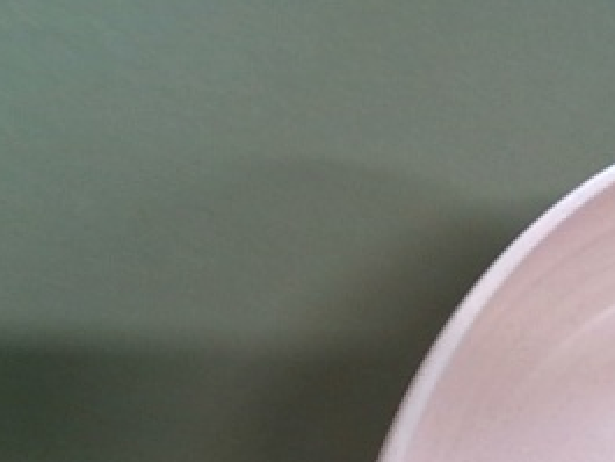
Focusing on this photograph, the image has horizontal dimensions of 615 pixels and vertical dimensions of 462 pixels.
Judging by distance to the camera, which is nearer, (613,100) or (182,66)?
(182,66)

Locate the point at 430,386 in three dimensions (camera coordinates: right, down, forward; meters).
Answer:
(0.021, 0.027, 0.150)

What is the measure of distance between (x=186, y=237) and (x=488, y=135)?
0.274ft

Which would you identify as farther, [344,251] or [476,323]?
[344,251]

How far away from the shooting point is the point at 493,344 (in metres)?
0.166

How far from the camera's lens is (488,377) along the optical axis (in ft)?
0.546

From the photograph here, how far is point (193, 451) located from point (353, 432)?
0.041m

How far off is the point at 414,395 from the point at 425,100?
104 mm

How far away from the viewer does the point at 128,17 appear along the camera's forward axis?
20.9cm

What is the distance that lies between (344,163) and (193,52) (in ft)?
0.145

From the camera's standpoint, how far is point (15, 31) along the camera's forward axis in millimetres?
202

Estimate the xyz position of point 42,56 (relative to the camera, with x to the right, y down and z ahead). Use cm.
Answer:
(-5.6, -3.7, 20.4)

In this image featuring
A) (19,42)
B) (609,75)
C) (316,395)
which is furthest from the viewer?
(609,75)

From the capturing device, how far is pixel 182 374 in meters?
0.215

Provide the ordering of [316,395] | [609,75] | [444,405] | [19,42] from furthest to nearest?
1. [609,75]
2. [316,395]
3. [19,42]
4. [444,405]

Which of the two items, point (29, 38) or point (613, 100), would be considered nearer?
point (29, 38)

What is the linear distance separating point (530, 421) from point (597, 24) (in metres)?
0.126

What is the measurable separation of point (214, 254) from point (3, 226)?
4.6cm

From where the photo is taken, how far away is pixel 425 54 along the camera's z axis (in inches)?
9.09

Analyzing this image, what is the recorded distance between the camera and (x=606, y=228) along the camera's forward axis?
17.1 centimetres

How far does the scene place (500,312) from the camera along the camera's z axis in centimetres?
16.5

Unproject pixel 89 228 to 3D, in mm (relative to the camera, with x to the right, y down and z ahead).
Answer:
(-48, 0, 208)

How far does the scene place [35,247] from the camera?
0.671 ft
